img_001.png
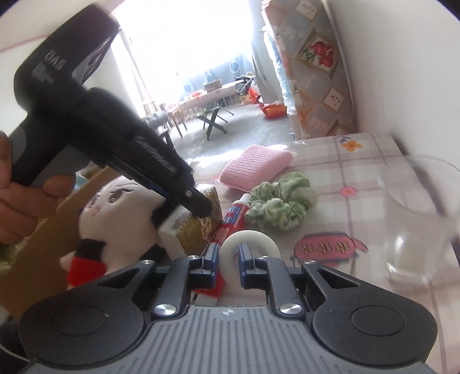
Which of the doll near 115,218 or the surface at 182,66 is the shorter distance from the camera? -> the doll near 115,218
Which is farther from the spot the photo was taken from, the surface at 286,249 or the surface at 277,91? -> the surface at 277,91
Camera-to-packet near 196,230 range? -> 7.2 inches
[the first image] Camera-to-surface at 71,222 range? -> 9.5 inches
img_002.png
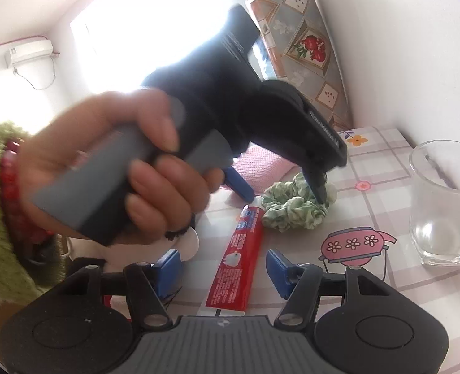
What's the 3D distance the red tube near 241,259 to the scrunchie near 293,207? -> 2.6 inches
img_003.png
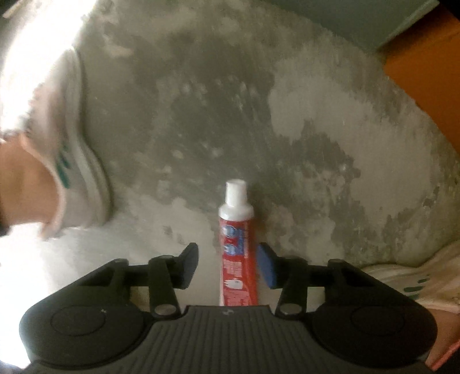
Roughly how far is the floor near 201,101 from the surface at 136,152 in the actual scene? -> 2.6 inches
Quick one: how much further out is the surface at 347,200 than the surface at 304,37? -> 1.2 inches
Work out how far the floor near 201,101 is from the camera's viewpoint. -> 5.6 inches
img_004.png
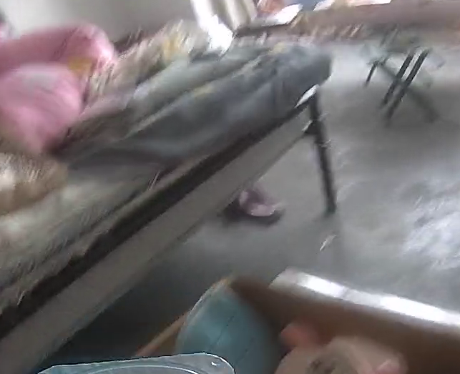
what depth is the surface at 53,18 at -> 114.7 inches
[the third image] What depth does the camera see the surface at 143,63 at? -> 5.4 inches
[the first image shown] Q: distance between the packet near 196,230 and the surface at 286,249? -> 3.4 inches
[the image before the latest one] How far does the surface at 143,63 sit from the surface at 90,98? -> 2.5 inches
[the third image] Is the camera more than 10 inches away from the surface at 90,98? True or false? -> false
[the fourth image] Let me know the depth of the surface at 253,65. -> 48.7 inches
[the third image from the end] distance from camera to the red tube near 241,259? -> 7.5 inches
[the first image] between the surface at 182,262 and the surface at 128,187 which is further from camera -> the surface at 128,187
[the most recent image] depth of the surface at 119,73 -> 49.8 inches
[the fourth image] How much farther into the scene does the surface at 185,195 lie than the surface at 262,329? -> 24.9 inches
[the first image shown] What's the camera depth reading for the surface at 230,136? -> 80.3 inches
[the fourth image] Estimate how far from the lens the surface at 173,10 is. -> 122.9 inches
